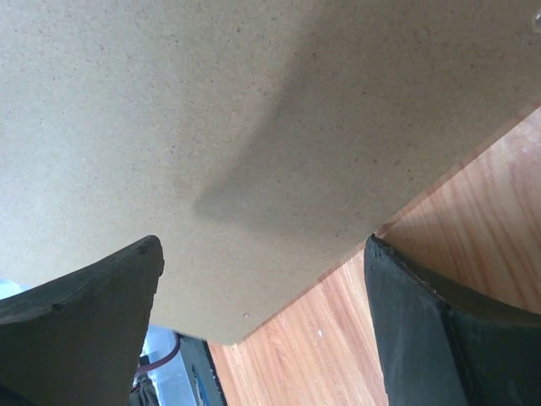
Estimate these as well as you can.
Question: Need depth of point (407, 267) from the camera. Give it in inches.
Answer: 4.1

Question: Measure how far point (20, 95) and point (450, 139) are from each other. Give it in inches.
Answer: 5.9

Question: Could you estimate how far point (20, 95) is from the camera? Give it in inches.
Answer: 5.2

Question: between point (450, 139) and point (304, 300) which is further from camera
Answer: point (304, 300)

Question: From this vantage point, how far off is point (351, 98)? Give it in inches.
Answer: 4.3

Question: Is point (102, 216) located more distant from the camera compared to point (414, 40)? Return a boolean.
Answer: True

